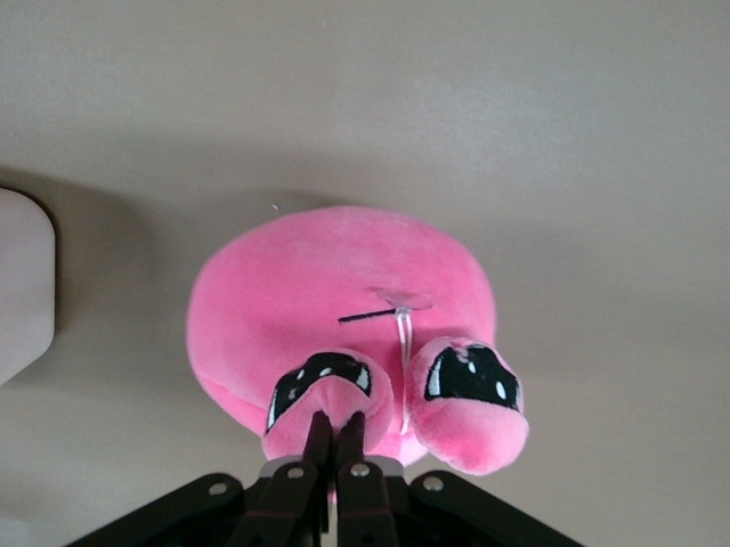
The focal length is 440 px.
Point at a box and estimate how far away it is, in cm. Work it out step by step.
Location: (23, 286)
Opposite edges: (29, 195), (29, 364)
Apparent size = 364 - 195 = 169 px
True size: about 16.4 cm
Depth = focal length * true size / apparent size = 440 * 16.4 / 169 = 42.7 cm
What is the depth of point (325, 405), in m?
0.157
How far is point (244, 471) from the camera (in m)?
0.543
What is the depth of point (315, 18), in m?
0.392
